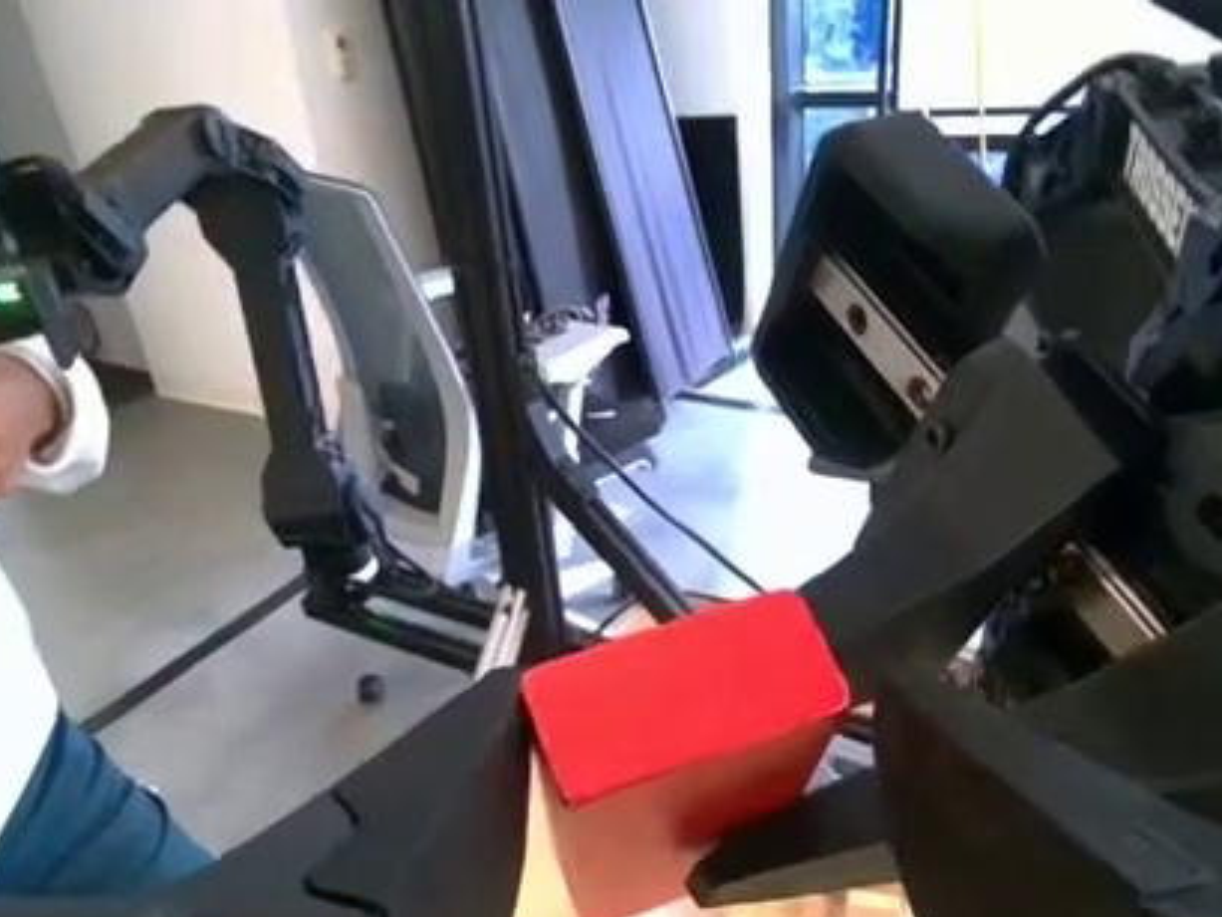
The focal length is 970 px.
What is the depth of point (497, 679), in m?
0.102
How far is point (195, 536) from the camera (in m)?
2.811
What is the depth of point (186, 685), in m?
2.198
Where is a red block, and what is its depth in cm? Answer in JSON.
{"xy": [685, 715], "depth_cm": 9.7}
